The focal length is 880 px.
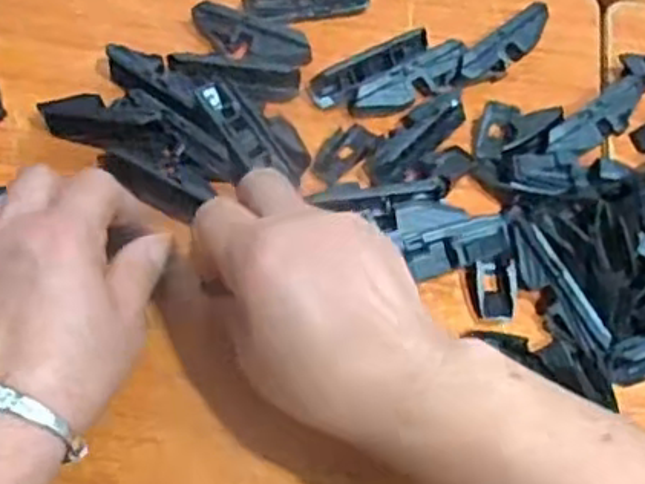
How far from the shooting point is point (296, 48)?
1.632ft

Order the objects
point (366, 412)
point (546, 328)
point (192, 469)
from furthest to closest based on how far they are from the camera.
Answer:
point (546, 328), point (192, 469), point (366, 412)

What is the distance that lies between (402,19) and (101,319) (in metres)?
0.284

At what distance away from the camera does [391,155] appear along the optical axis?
0.464m

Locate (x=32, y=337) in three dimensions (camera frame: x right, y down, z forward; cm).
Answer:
(-10.8, 3.6, 32.2)

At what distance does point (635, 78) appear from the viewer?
19.33 inches

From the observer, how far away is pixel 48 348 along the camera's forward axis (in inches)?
12.72

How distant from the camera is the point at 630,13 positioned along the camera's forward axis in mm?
536

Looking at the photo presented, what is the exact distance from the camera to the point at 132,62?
47.9 cm

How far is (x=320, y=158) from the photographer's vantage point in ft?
1.538

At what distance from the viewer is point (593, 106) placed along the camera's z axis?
0.472 m

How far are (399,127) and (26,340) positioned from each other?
24.4 centimetres

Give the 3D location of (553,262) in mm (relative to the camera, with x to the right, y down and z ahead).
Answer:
(107, 10, 413)

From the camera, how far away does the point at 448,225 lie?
42.4 centimetres

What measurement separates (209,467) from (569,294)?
0.181 metres

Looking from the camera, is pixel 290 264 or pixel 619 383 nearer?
pixel 290 264

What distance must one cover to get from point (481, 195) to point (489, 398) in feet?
0.585

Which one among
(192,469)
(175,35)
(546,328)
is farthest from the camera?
(175,35)

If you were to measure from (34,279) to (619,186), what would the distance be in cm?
28.4

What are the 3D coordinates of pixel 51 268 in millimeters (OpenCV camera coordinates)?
(-105, 10, 333)

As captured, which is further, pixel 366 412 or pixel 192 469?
pixel 192 469

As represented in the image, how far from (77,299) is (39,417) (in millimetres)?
48

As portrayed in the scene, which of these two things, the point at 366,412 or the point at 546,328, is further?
the point at 546,328
